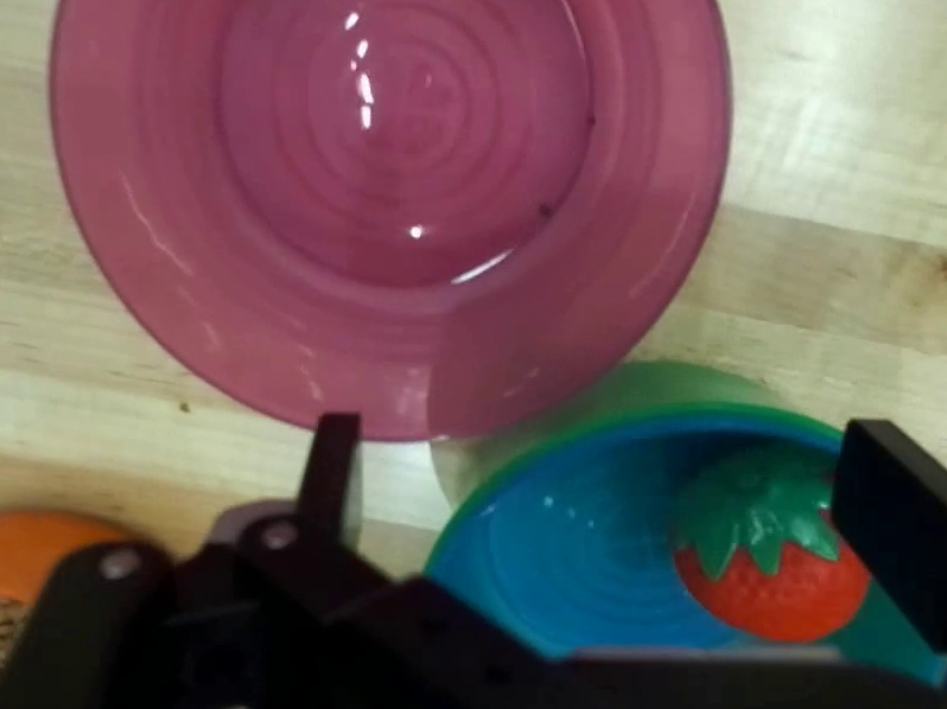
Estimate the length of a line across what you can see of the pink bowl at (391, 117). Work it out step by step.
True span ≈ 11.8 cm
Edges: (65, 183), (719, 183)
Span in pixels = 719 − 65 = 654 px
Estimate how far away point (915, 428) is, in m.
0.228
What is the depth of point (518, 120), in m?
0.195
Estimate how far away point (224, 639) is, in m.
0.111
